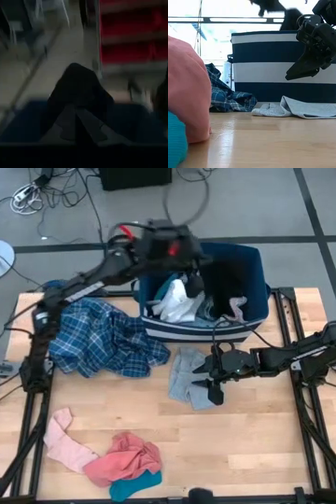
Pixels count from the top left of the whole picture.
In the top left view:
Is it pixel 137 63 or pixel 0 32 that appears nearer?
pixel 137 63

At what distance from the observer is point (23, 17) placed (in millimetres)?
2465

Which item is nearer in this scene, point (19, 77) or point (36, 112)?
point (36, 112)

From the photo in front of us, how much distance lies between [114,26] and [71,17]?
2.698 meters

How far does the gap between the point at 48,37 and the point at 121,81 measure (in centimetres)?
226.3

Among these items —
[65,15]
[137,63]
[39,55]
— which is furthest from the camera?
[65,15]

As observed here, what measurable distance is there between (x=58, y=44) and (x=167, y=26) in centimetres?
199.5

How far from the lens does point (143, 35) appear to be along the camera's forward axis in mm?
1624

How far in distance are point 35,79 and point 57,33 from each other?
184.6cm

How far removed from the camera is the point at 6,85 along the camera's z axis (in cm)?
209.5

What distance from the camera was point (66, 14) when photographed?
3.982 m

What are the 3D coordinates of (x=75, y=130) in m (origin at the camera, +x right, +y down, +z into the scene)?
(-0.004, 0.021, 0.069)

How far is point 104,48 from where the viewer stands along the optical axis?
6.194ft

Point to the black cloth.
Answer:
(75, 88)

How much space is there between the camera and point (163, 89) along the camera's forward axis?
49.3 centimetres

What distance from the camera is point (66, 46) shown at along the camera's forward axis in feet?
9.738

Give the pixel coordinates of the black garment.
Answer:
(77, 101)

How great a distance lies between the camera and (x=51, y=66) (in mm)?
2406

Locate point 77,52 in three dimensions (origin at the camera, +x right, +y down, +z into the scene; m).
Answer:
(-0.123, -0.570, 2.720)
